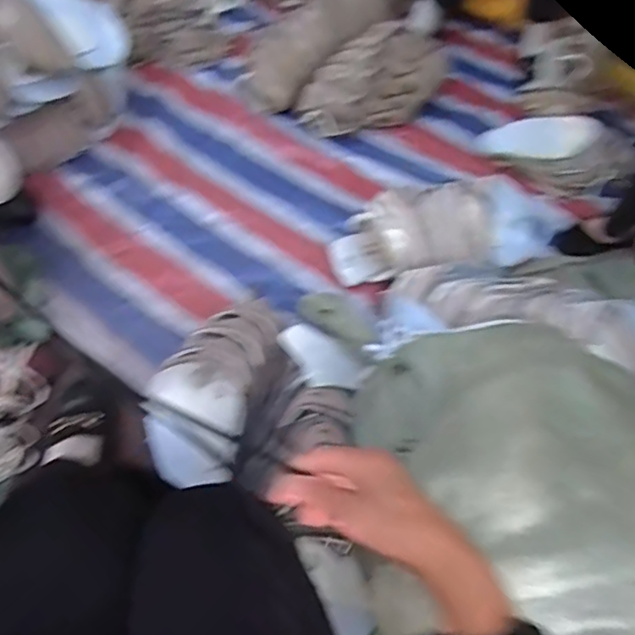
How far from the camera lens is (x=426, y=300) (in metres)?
0.94

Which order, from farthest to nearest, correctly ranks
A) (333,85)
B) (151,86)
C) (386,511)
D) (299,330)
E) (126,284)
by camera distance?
(151,86)
(333,85)
(126,284)
(299,330)
(386,511)

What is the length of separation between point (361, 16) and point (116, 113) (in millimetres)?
611

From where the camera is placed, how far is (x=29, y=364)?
93.6 centimetres

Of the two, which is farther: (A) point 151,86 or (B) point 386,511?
(A) point 151,86

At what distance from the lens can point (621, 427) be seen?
58.2 cm

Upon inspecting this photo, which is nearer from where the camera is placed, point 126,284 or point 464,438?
point 464,438

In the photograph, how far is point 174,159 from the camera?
46.90 inches

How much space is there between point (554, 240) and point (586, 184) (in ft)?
0.39

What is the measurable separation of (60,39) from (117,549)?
1.00m

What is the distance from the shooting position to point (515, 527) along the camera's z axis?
20.68 inches

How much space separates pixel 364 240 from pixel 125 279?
47.3 cm

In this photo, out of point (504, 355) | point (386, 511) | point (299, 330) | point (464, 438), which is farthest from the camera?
point (299, 330)

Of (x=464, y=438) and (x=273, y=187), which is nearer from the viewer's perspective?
(x=464, y=438)

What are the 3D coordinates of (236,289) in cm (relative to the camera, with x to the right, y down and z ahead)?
(-16.4, -5.6, 116.1)

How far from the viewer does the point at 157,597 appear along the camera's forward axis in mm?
421

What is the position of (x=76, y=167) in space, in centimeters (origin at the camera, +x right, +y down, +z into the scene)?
(-52.7, -32.9, 125.0)

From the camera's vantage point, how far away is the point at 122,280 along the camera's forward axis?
1.12 metres

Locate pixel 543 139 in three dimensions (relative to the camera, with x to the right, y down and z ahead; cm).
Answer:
(48.2, -37.9, 121.5)

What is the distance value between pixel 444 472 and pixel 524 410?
106mm

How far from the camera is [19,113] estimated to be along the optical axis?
1080mm

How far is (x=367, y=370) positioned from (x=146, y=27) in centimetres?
114.4

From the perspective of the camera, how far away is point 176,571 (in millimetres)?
431
